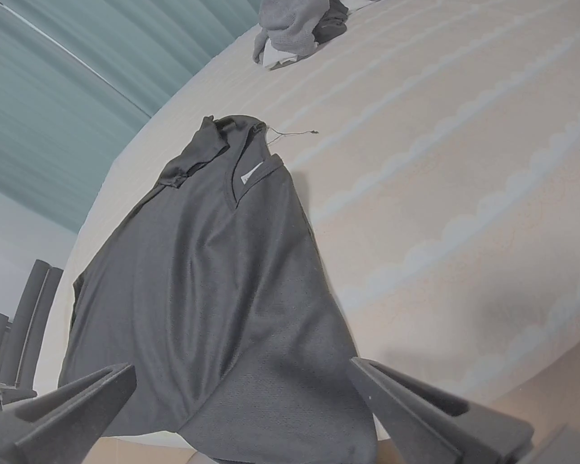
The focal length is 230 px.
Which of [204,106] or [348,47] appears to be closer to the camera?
[348,47]

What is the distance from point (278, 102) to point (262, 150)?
0.11 m

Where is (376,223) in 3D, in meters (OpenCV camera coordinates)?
(0.062, -0.006, 0.168)

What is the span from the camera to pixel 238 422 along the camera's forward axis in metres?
0.13

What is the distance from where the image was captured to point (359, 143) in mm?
213

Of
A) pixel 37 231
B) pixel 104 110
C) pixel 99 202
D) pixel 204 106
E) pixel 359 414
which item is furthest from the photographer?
pixel 37 231

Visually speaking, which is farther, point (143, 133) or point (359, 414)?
point (143, 133)

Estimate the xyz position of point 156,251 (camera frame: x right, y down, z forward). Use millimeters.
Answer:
(-190, 26, 296)

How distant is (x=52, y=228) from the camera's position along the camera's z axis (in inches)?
63.52

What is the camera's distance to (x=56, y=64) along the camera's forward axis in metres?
0.83

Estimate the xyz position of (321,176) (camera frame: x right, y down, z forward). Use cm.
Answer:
(3.0, -5.0, 21.6)

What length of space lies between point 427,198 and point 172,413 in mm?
272

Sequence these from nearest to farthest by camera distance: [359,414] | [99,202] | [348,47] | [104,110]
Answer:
[359,414], [348,47], [99,202], [104,110]

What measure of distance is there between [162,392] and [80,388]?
0.565ft

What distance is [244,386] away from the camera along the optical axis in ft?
0.45

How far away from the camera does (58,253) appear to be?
63.40 inches

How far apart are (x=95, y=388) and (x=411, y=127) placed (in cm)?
26.3

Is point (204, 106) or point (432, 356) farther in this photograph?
point (204, 106)

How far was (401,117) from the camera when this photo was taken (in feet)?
0.67

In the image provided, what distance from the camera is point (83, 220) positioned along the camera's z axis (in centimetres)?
179.0

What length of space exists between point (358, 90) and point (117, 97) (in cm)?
170.5

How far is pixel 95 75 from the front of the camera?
3.329 feet

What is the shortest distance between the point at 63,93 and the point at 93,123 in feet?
1.04
